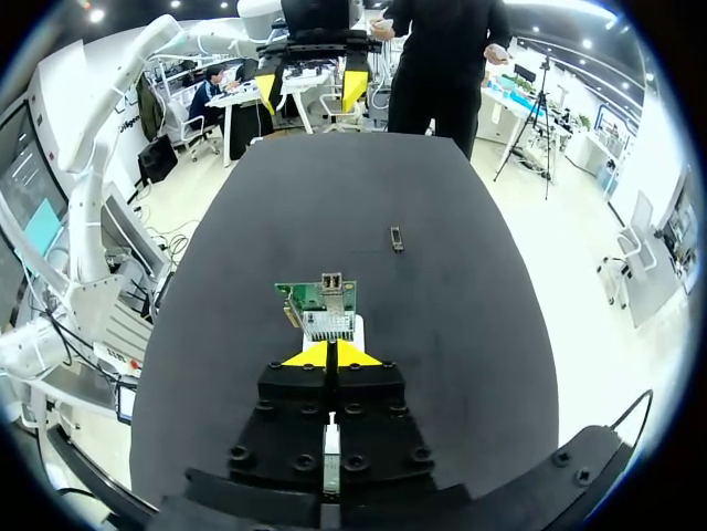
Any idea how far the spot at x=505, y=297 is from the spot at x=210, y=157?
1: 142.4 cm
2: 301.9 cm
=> 2: 301.9 cm
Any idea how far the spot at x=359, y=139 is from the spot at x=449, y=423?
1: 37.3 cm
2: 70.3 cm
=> 2: 70.3 cm
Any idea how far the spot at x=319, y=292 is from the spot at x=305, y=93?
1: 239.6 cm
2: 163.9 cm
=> 1: 239.6 cm
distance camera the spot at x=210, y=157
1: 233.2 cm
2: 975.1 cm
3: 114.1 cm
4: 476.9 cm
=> 1: 233.2 cm
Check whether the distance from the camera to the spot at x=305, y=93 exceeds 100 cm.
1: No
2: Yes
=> 2: Yes
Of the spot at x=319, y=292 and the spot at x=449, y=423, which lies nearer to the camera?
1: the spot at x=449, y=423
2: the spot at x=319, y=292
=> 2: the spot at x=319, y=292
